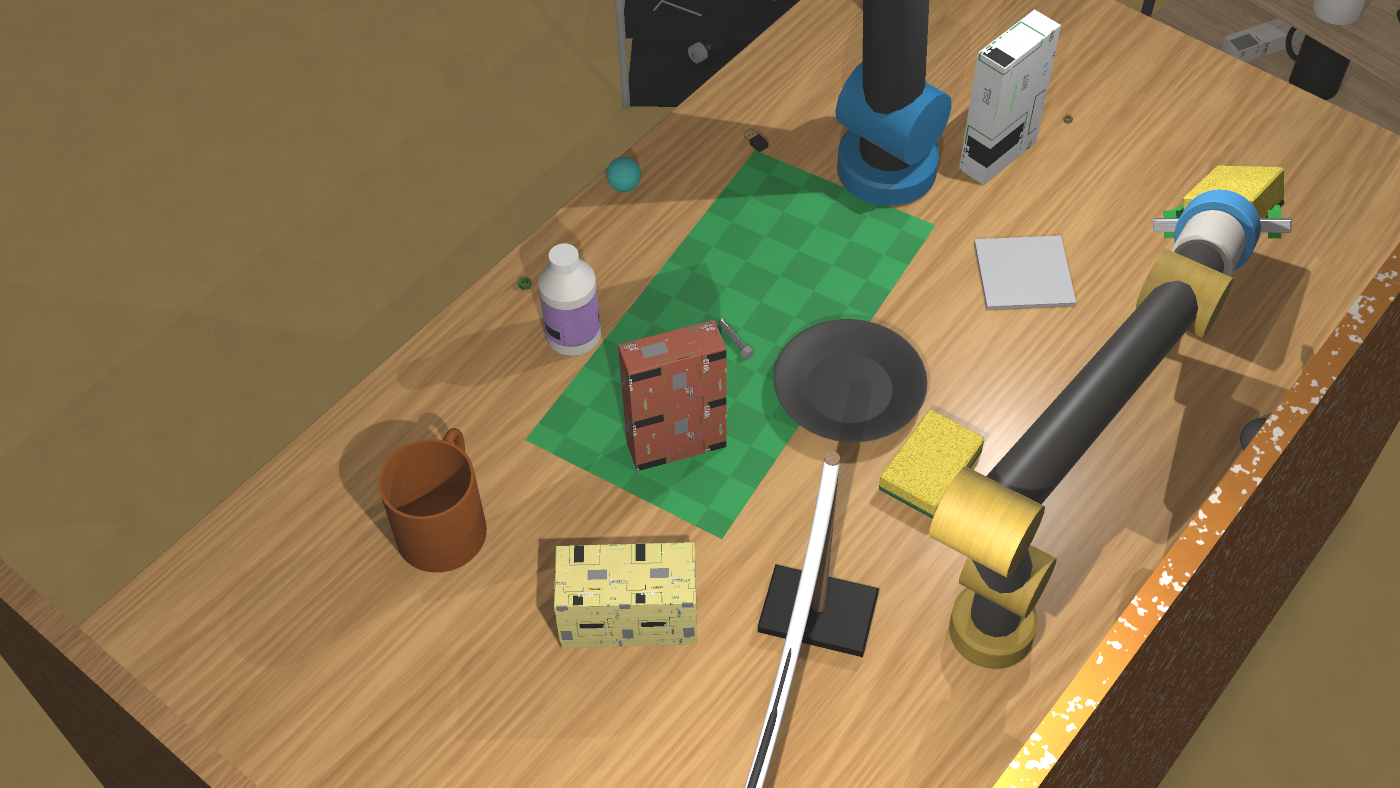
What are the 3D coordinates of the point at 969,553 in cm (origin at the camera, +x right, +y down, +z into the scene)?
(19.9, 11.8, 121.1)

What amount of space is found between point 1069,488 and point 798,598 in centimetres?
40.8

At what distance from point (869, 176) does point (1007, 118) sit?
16.4 centimetres

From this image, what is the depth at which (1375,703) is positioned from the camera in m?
2.222

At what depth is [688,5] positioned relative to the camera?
283.0cm

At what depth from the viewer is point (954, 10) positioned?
6.740ft

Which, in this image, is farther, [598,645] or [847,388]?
[847,388]

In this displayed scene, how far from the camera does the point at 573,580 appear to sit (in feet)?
4.886

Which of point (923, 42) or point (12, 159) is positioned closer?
point (923, 42)

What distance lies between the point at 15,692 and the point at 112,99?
1170mm

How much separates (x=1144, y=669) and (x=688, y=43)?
2.109 metres

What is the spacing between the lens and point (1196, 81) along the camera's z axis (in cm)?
197.3

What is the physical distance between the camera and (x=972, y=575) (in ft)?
4.701

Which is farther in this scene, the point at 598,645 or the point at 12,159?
the point at 12,159

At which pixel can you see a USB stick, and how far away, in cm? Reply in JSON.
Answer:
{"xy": [756, 141], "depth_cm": 191.2}

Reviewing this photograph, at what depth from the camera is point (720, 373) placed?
1.565 metres

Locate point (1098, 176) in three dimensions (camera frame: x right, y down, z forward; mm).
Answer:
(458, -250, 1884)

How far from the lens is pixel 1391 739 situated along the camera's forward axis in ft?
7.189
